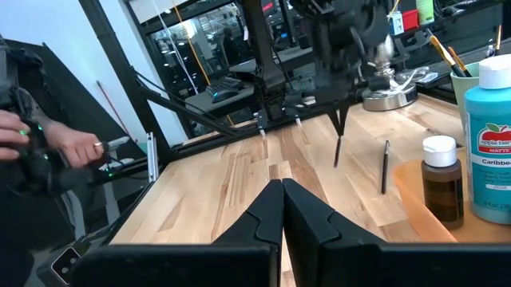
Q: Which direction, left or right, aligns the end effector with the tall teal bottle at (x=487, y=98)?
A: Right
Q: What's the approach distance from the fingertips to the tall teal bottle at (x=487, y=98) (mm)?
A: 123 mm
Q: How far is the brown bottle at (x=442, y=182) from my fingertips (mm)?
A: 217 mm
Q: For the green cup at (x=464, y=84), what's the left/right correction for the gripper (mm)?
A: 275 mm right
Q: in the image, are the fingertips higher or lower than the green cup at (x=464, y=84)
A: Lower
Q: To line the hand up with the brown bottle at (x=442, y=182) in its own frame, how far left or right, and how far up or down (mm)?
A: 165 mm right, then 67 mm down
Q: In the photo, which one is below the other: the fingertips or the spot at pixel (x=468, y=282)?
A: The spot at pixel (x=468, y=282)
